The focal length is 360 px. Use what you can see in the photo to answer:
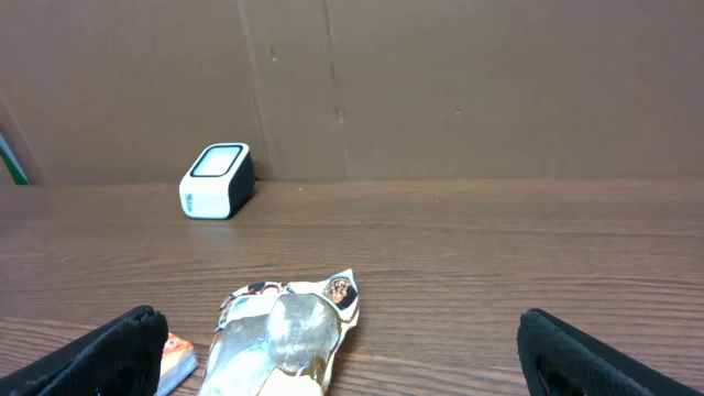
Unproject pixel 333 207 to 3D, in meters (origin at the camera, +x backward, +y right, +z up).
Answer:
(-0.563, -0.023, -0.017)

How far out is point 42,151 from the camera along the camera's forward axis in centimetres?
81.8

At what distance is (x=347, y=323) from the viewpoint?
0.306 meters

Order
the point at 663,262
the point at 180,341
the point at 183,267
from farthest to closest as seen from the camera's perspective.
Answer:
the point at 183,267
the point at 663,262
the point at 180,341

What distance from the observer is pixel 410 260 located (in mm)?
420

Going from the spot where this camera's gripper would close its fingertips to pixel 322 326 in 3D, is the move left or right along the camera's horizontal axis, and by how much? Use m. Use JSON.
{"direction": "left", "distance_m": 0.021}

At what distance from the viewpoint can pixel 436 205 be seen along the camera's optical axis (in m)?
0.534

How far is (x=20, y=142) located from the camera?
32.32 inches

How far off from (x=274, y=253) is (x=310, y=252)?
0.159ft

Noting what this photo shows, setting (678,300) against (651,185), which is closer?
(678,300)

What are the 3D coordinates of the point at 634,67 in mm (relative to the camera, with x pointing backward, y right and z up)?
(-483, 390, 176)

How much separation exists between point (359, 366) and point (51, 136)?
34.67 inches

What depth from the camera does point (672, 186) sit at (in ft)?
1.663

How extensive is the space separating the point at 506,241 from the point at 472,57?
0.274 meters

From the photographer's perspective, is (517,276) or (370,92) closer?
(517,276)

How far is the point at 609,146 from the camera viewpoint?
534 mm

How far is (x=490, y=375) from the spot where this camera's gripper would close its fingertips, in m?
0.236

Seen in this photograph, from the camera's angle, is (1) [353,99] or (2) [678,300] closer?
(2) [678,300]

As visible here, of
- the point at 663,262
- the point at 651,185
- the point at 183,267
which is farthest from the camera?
the point at 651,185

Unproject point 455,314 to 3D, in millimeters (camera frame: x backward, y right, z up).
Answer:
(-336, 101, -111)

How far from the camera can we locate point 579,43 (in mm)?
484

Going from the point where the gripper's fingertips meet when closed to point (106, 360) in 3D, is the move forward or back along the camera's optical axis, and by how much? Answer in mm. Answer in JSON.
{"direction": "back", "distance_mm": 26}

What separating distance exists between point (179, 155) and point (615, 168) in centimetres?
77.9

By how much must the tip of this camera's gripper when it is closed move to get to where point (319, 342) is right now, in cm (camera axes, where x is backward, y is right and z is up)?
(-18.2, -2.2, -7.9)

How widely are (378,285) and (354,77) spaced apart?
0.344 metres

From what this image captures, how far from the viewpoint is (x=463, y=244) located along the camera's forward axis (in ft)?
1.430

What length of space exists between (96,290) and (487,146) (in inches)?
23.06
